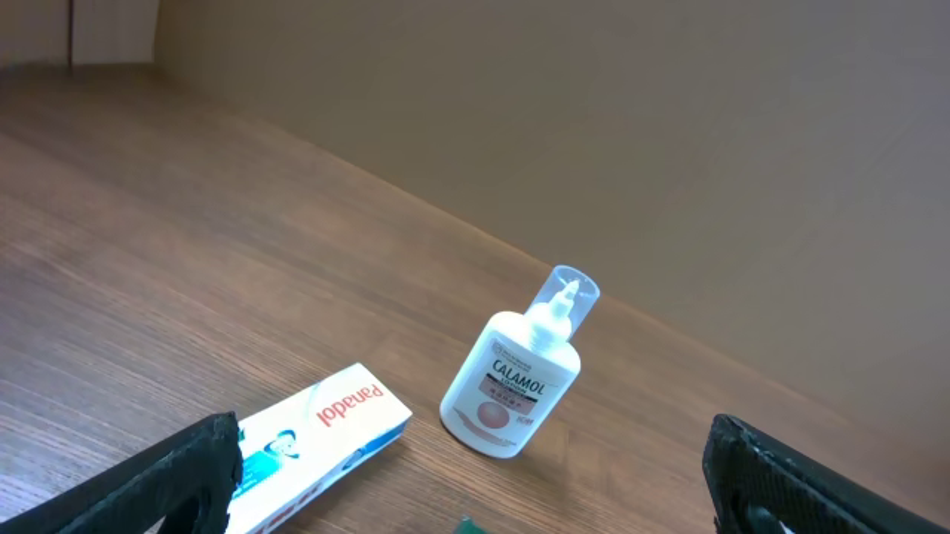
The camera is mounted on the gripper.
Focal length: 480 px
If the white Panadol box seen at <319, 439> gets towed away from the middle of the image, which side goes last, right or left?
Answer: Right
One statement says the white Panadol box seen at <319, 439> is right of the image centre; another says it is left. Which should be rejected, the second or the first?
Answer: The first
